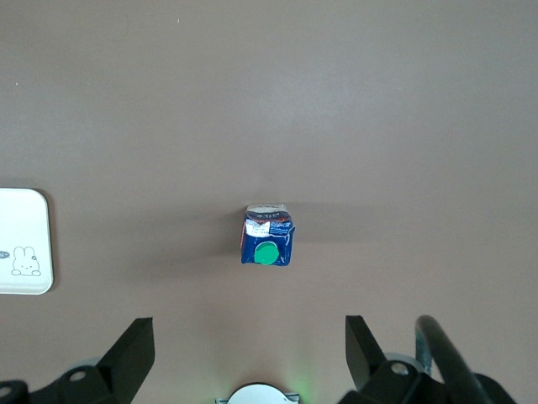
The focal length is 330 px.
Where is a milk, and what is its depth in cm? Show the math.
Pixel: (266, 235)
Endpoints: (242, 233), (292, 236)
Span in the image = √((292 − 242)² + (236 − 233)²) = 50 px
Physical span ≈ 7.0 cm
Distance from the camera = focal length × physical span ÷ span in the image = 330 × 7.0 ÷ 50 = 46.2 cm
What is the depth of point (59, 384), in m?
0.099
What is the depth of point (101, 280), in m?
0.675
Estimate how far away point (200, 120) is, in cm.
61.7
